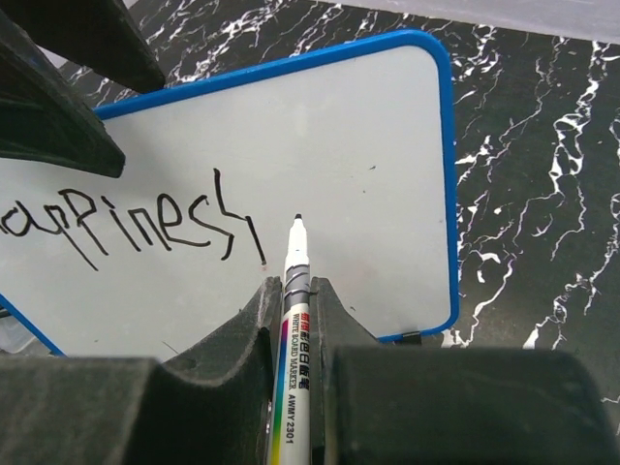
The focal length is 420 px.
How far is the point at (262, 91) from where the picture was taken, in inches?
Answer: 7.6 inches from the camera.
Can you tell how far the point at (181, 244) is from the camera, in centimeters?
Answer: The depth is 25.3 centimeters.
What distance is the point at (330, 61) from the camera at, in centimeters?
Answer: 18.4 centimeters from the camera.
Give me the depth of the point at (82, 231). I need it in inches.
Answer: 9.7 inches.
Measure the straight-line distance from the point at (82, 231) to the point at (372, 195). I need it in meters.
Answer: Around 0.169 meters.
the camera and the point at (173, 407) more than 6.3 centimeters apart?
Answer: No.
